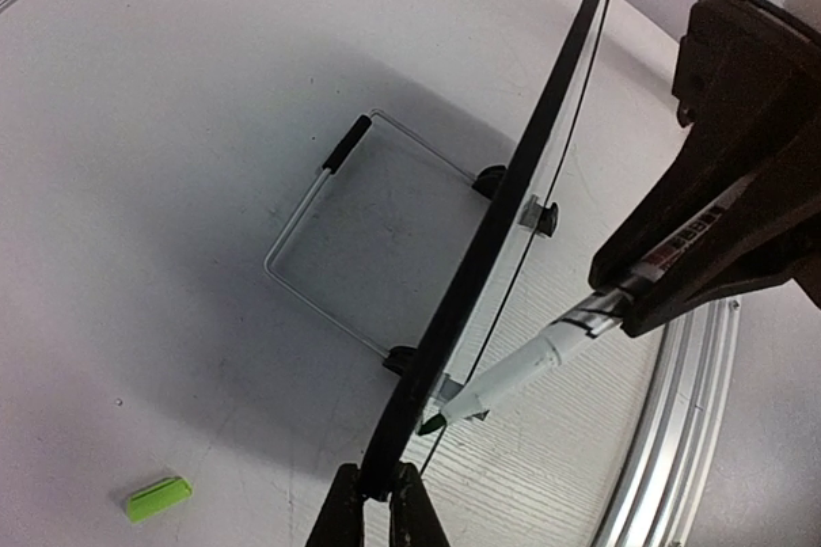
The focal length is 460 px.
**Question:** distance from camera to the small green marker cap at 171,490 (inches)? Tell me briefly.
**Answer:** About 8.9 inches from the camera.

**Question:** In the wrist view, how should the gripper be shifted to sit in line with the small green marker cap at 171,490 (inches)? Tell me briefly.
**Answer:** The offset is 4.9 inches to the left and 5.5 inches down.

